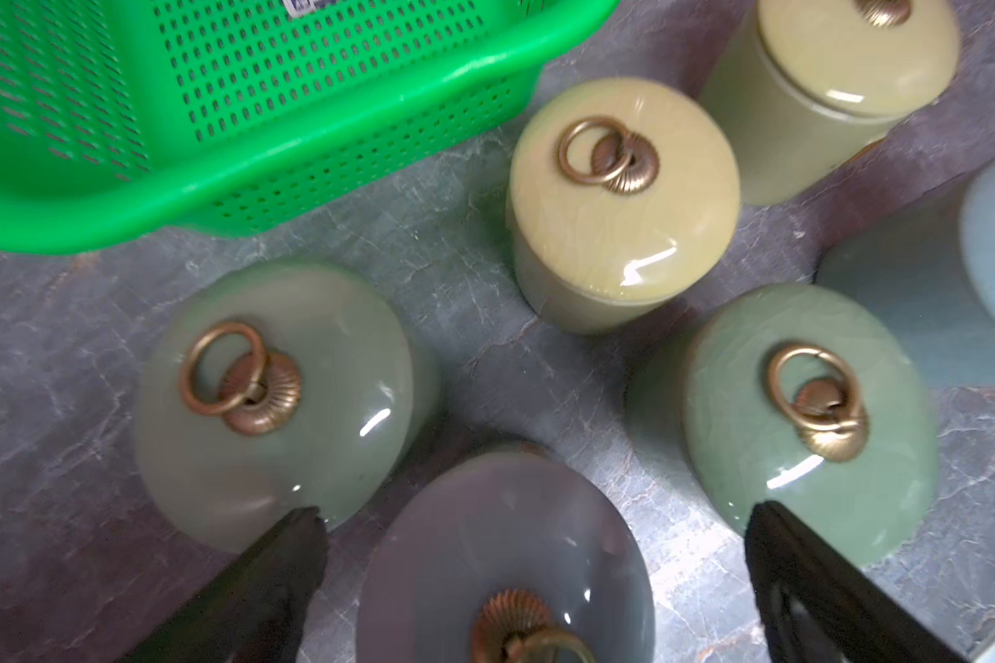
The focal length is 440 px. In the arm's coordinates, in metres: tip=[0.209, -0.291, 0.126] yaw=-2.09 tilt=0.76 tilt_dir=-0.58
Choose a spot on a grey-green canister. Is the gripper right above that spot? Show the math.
Grey-green canister: at (278, 404)
Spot straight below the gripper: (532, 516)
Error right in the picture ≈ -0.068 m
Error up in the picture ≈ 0.024 m
Picture right, in the arm's axes = (cos(yaw), sin(yaw)) = (cos(-2.09), sin(-2.09)) = (-0.496, -0.868)
Picture up, in the arm's axes = (-sin(yaw), cos(yaw)) = (0.868, -0.496)
Move = error right × picture right + error up × picture up = -0.068 × (-0.496, -0.868) + 0.024 × (0.868, -0.496) = (0.055, 0.047) m
New position = tip + move = (0.209, -0.291) + (0.055, 0.047) = (0.264, -0.244) m
Distance to move = √(0.055² + 0.047²) = 0.072 m
Lined up (within 0.02 m)? 0.072 ≥ 0.02, so no
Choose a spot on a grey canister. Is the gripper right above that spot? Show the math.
Grey canister: at (504, 553)
Spot straight below the gripper: (532, 516)
Error right in the picture ≈ -0.006 m
Error up in the picture ≈ -0.007 m
Picture right, in the arm's axes = (cos(yaw), sin(yaw)) = (cos(-2.09), sin(-2.09)) = (-0.496, -0.868)
Picture up, in the arm's axes = (-sin(yaw), cos(yaw)) = (0.868, -0.496)
Move = error right × picture right + error up × picture up = -0.006 × (-0.496, -0.868) + (-0.007) × (0.868, -0.496) = (-0.003, 0.009) m
New position = tip + move = (0.209, -0.291) + (-0.003, 0.009) = (0.206, -0.282) m
Distance to move = √((-0.003)² + 0.009²) = 0.009 m
Lined up (within 0.02 m)? 0.009 < 0.02, so yes
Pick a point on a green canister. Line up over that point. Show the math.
Green canister: at (789, 424)
Spot straight below the gripper: (532, 516)
Error right in the picture ≈ 0.075 m
Error up in the picture ≈ 0.018 m
Picture right, in the arm's axes = (cos(yaw), sin(yaw)) = (cos(-2.09), sin(-2.09)) = (-0.496, -0.868)
Picture up, in the arm's axes = (-sin(yaw), cos(yaw)) = (0.868, -0.496)
Move = error right × picture right + error up × picture up = 0.075 × (-0.496, -0.868) + 0.018 × (0.868, -0.496) = (-0.022, -0.074) m
New position = tip + move = (0.209, -0.291) + (-0.022, -0.074) = (0.187, -0.365) m
Distance to move = √((-0.022)² + (-0.074)²) = 0.077 m
Lined up to begin with (within 0.02 m)? 0.077 ≥ 0.02, so no
